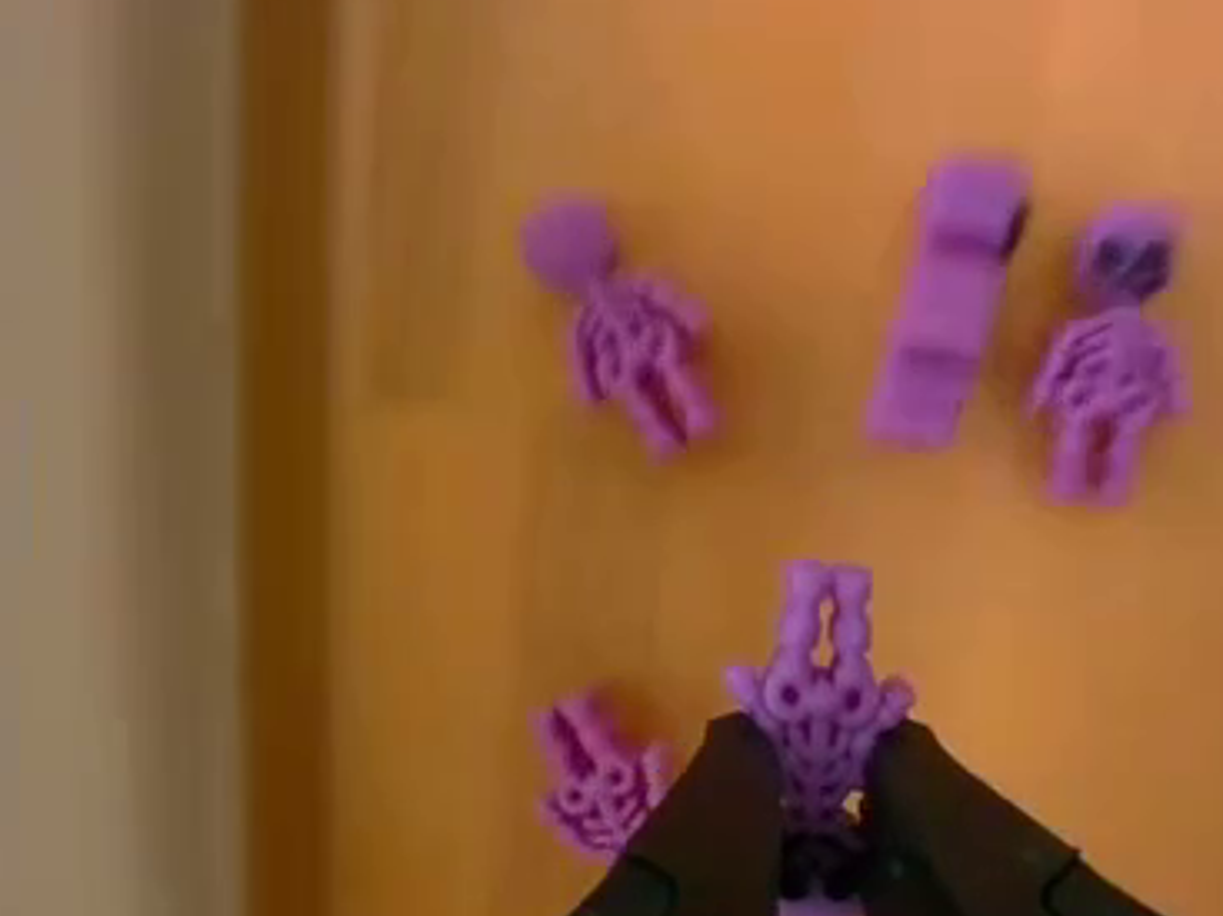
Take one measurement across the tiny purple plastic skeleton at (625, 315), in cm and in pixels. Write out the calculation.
Real size ≈ 3.3 cm
Endpoints: (578, 202), (681, 448)
Apparent size = √((681 − 578)² + (448 − 202)²) = 267 px
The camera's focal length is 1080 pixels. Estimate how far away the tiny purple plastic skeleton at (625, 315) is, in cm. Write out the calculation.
Distance = focal length × real size / apparent size = 1080 × 3.3 / 267 = 13.3 cm
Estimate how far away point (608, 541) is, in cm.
14.9
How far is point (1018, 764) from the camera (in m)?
0.145
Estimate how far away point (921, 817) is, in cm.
8.2
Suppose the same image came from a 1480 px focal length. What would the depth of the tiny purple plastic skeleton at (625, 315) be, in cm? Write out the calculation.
Distance = focal length × real size / apparent size = 1480 × 3.3 / 267 = 18.3 cm
